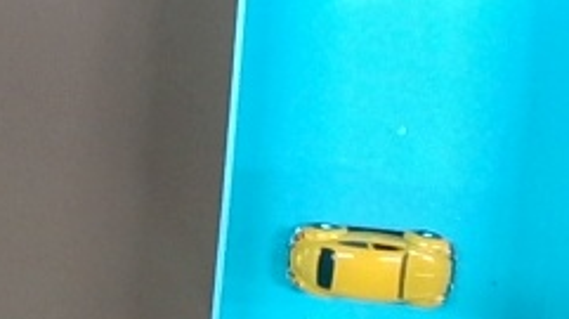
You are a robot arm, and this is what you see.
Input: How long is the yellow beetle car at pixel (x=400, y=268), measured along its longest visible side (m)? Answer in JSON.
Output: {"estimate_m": 0.105}
